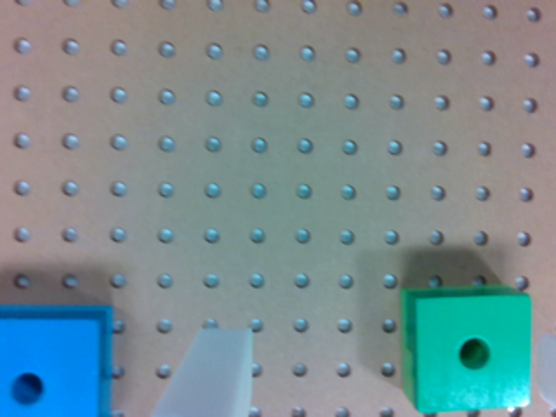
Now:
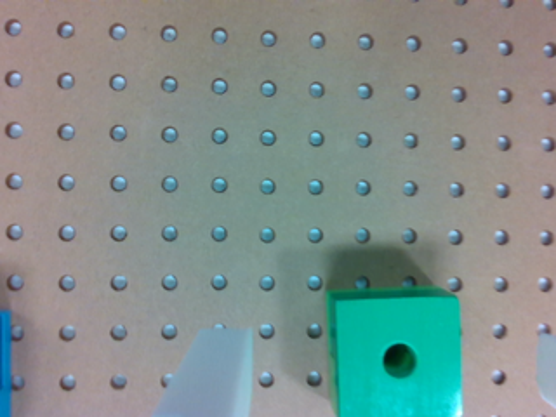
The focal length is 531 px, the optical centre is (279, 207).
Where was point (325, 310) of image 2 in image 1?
[401, 306]
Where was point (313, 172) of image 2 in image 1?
[391, 179]
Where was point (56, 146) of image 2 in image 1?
[156, 155]
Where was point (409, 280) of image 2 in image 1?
[478, 279]
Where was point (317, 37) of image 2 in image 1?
[397, 53]
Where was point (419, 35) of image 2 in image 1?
[494, 50]
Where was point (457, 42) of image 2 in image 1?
[530, 56]
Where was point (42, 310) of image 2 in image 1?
[143, 304]
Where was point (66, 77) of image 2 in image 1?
[166, 91]
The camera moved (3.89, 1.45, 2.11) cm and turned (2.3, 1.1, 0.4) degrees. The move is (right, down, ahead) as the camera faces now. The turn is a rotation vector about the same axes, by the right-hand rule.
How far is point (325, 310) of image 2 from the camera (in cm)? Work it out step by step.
Same point in image 1: (401, 306)
Lens distortion: small
Without the rotation = (401, 306) rotated by (-2.3, -1.1, -0.4) degrees = (392, 327)
Shift in x = 392 - 325 = 67 px
Pixels from centre = 392 - 279 = 113 px
Depth = (focal length · move right - pixels from centre · move ahead) / shift = (531 · 3.89 - 113 · 2.11) / 67 = (2065.59 - 238.43) / 67 = 1827.16 / 67 = 27.3 cm
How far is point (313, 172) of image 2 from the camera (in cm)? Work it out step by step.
Same point in image 1: (391, 179)
Lens distortion: small
Without the rotation = (391, 179) rotated by (-2.3, -1.1, -0.4) degrees = (380, 200)
Shift in x = 380 - 313 = 67 px
Pixels from centre = 380 - 279 = 101 px
Depth = (focal length · move right - pixels from centre · move ahead) / shift = (531 · 3.89 - 101 · 2.11) / 67 = (2065.59 - 213.11) / 67 = 1852.48 / 67 = 27.6 cm
